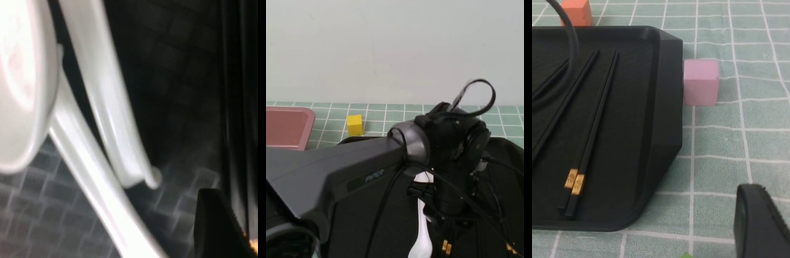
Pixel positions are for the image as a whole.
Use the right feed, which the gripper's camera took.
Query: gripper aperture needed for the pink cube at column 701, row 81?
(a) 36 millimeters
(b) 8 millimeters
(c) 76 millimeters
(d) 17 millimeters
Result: (a) 36 millimeters
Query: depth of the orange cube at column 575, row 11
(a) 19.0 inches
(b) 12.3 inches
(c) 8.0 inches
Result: (a) 19.0 inches
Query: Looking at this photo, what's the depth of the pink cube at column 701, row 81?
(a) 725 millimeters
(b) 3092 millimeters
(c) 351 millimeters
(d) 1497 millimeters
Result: (c) 351 millimeters
